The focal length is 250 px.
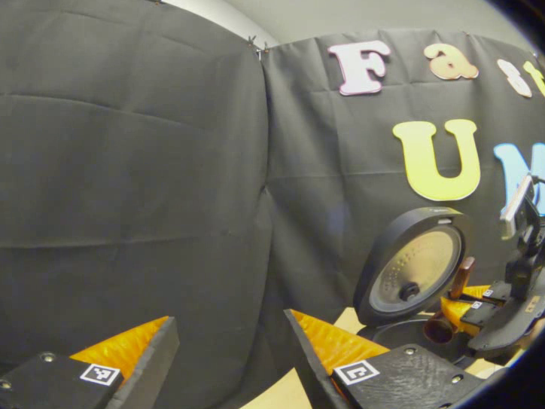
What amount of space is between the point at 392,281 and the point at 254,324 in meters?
0.69

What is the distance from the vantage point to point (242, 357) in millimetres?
809

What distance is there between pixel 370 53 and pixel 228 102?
2.432ft

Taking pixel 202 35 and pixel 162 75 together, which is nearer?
pixel 162 75

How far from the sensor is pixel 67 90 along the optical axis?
1.266 feet

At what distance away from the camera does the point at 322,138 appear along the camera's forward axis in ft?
3.16

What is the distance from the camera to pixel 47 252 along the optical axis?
35.9 cm

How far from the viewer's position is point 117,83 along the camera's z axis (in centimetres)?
51.2

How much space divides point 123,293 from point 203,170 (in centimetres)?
50.1

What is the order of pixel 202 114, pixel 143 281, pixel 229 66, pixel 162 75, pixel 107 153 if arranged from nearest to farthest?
1. pixel 107 153
2. pixel 143 281
3. pixel 162 75
4. pixel 202 114
5. pixel 229 66

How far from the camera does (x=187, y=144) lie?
0.71m

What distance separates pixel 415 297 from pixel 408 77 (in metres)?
0.94

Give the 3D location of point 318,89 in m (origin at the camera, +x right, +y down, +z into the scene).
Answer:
(0.232, -0.593, 0.983)

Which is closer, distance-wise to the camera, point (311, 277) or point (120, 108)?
point (120, 108)

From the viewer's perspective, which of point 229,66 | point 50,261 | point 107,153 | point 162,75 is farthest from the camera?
point 229,66

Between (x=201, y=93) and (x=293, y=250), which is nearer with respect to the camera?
(x=201, y=93)

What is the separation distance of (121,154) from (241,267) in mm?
601

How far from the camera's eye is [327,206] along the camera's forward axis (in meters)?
0.93

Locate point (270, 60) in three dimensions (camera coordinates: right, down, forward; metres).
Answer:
(0.027, -0.892, 1.108)

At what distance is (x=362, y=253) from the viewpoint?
2.783 feet

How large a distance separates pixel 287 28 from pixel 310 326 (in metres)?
3.60

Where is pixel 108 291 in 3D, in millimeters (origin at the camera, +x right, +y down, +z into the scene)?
(-406, 266, 475)

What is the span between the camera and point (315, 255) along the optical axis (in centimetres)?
95.5
